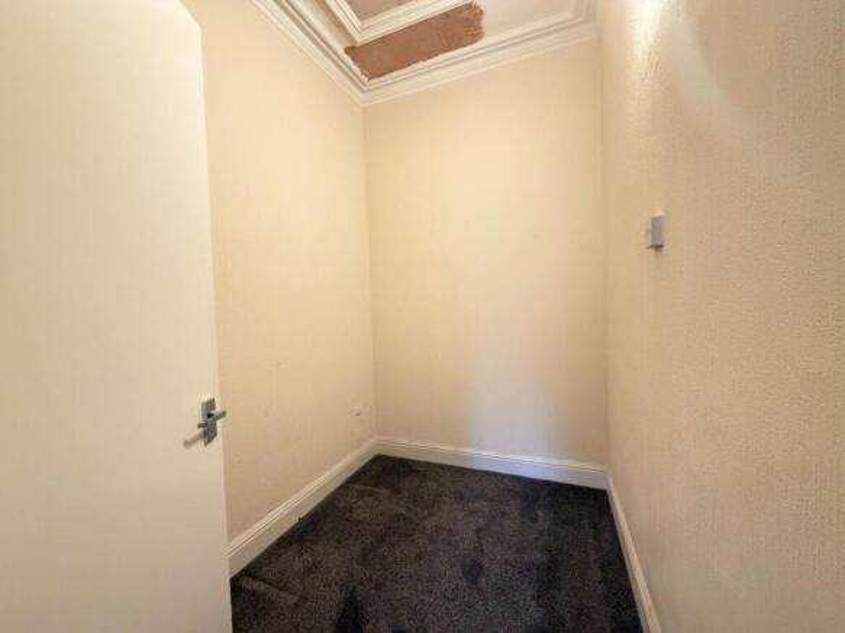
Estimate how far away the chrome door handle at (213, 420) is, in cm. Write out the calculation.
Edges: (213, 397), (206, 445)
True span ≈ 11.8 cm
Span in the image = √((213 - 206)² + (445 - 397)²) = 49 px
Focal length ≈ 340 px
Depth = focal length · true span / span in the image = 340 · 11.8 / 49 = 81.9 cm
